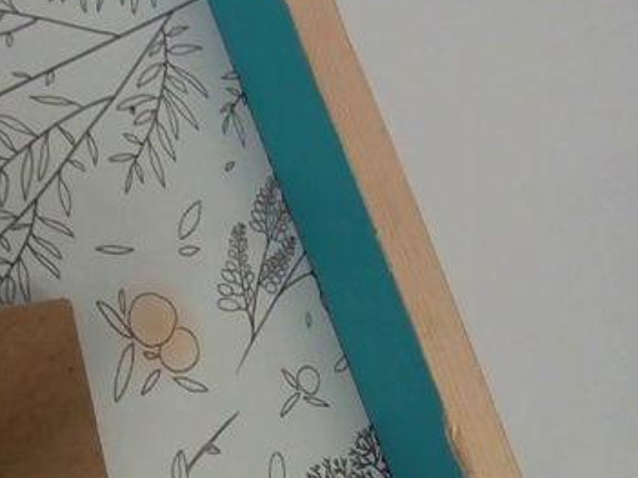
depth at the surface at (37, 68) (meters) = 0.137
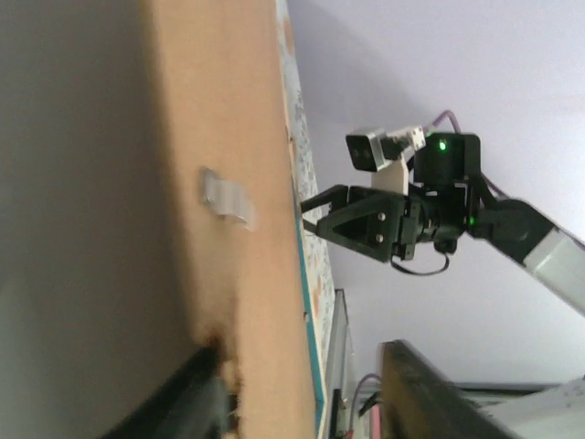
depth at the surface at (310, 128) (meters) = 0.624
